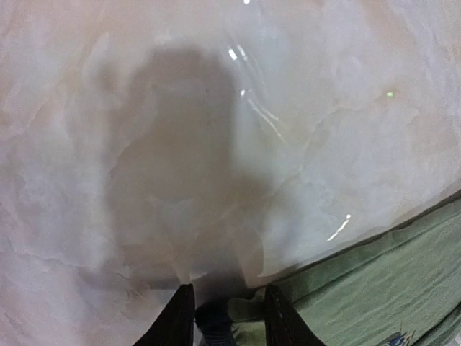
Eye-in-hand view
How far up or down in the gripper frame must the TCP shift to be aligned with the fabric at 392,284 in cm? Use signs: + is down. 4
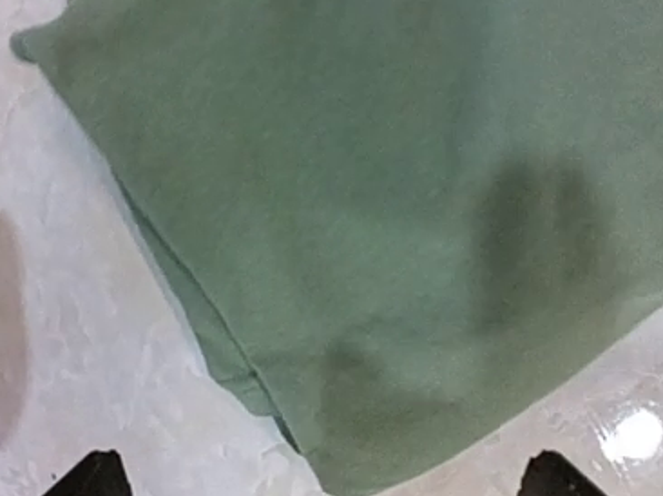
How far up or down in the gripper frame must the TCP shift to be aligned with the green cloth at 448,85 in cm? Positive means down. -3
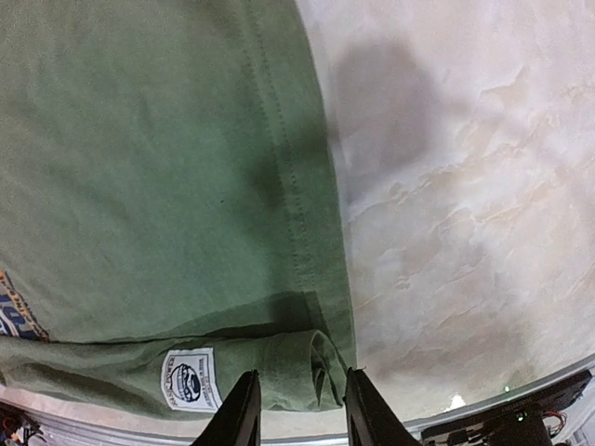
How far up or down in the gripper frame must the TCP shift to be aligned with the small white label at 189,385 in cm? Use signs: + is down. 7
